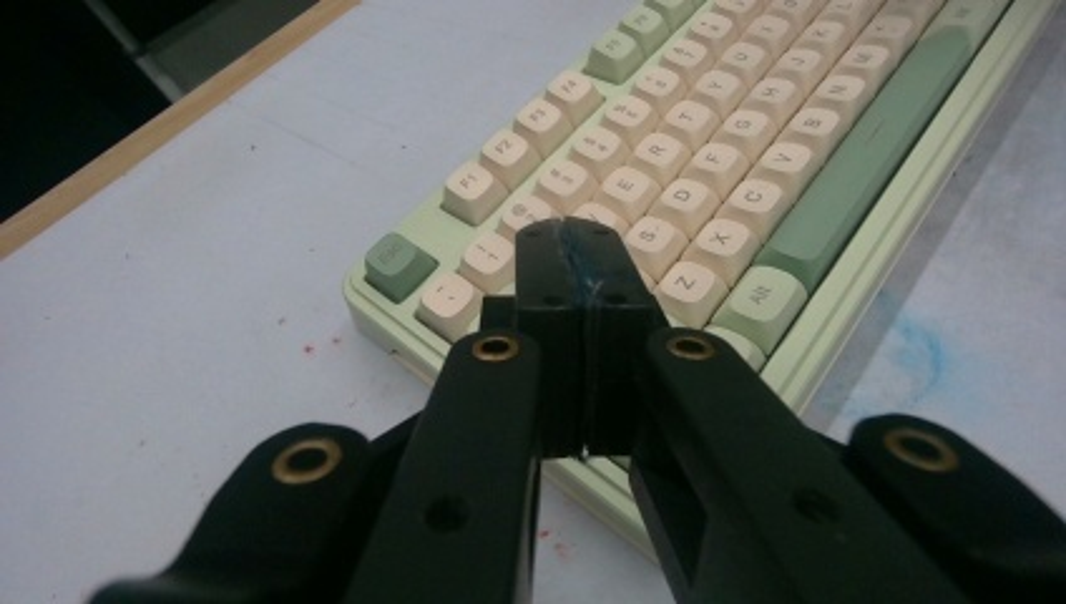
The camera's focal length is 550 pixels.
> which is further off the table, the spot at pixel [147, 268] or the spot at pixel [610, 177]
the spot at pixel [610, 177]
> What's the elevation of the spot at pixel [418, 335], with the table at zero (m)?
about 0.027 metres
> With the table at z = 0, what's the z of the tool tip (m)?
about 0.075 metres
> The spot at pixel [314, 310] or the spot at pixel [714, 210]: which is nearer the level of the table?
the spot at pixel [314, 310]
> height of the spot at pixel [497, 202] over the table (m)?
about 0.031 metres
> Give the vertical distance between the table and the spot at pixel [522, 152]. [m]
about 0.037 metres
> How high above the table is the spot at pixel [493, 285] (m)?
about 0.030 metres
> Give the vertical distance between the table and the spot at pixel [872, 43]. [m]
about 0.028 metres
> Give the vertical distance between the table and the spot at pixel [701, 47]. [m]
about 0.035 metres
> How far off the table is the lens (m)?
about 0.158 metres
